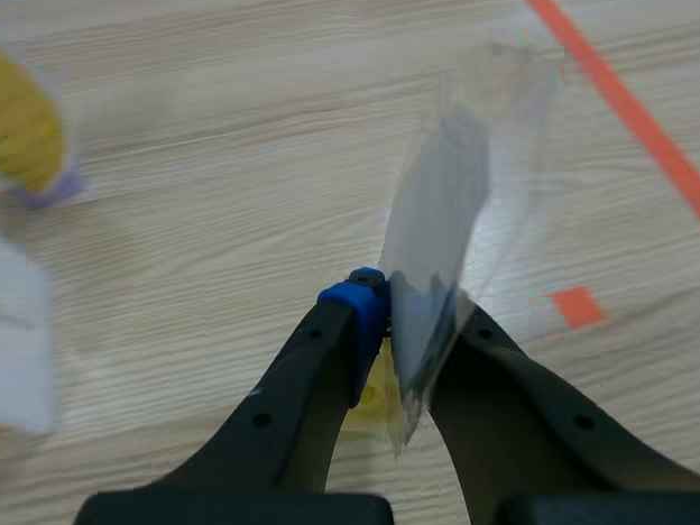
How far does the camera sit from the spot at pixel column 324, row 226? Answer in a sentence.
In camera coordinates, the spot at pixel column 324, row 226 has a depth of 24.8cm.
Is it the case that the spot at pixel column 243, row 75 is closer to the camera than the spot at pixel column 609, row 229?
No
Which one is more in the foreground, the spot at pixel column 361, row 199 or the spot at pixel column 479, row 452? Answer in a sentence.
In this photo, of the spot at pixel column 361, row 199 and the spot at pixel column 479, row 452, the one closer to the camera is the spot at pixel column 479, row 452.
